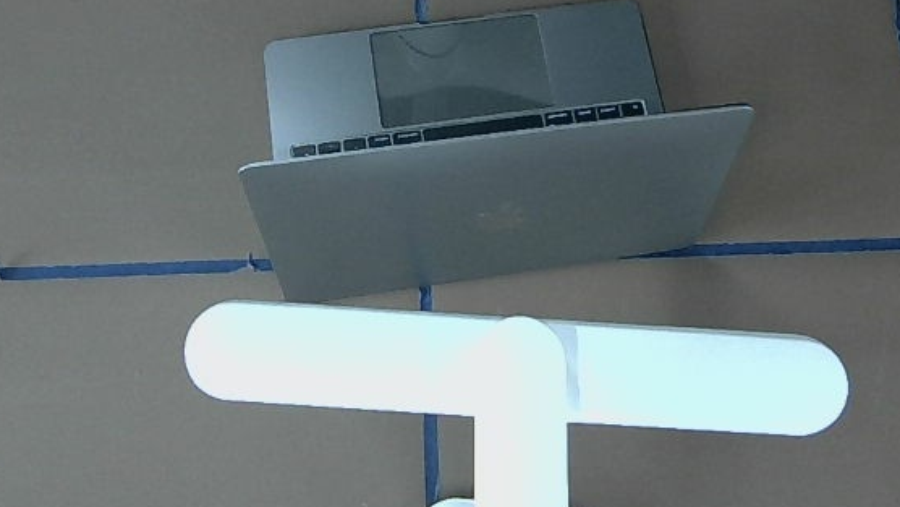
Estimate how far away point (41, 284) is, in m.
0.82
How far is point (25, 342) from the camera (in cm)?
80.0
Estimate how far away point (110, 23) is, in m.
0.91
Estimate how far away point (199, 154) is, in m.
0.86
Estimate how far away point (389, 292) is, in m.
0.81
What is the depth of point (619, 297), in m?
0.83
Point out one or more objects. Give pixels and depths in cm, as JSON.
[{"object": "grey laptop", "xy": [433, 156], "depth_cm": 65.3}]
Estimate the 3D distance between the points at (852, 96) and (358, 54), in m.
0.40
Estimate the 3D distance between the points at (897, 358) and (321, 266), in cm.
42.3
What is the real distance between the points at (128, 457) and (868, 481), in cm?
51.5
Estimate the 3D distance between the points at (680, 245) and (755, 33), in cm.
20.3
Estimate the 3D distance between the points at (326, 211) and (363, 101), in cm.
20.5
